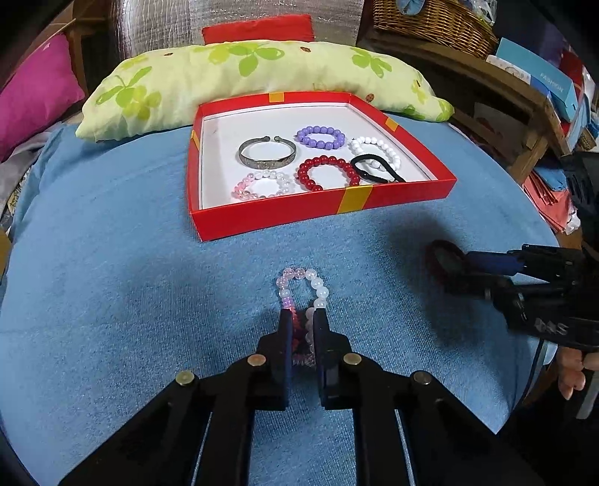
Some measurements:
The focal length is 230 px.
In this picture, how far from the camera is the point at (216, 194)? around 0.193 m
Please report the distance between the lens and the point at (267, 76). around 0.278 m
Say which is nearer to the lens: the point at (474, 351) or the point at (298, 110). the point at (474, 351)
